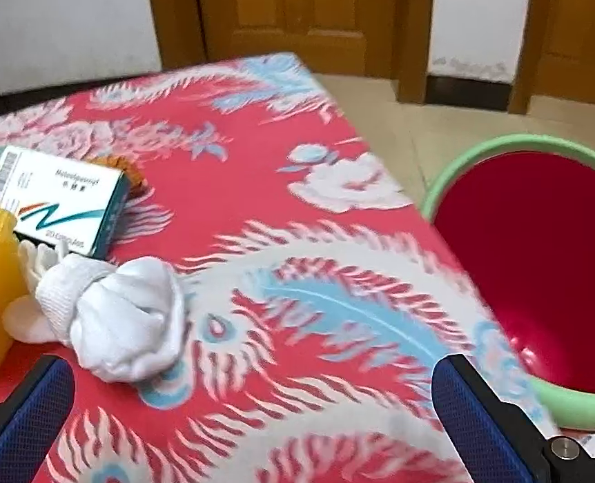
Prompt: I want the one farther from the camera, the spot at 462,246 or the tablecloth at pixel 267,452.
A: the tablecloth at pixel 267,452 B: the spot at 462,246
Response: B

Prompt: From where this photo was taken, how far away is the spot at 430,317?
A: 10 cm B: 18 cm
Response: B

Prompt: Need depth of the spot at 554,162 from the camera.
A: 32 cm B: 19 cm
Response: A

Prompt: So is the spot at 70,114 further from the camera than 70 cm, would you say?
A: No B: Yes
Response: A

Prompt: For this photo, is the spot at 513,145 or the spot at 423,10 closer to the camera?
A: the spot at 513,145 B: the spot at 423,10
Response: A

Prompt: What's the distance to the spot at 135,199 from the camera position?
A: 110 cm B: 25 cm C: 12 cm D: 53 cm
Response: B

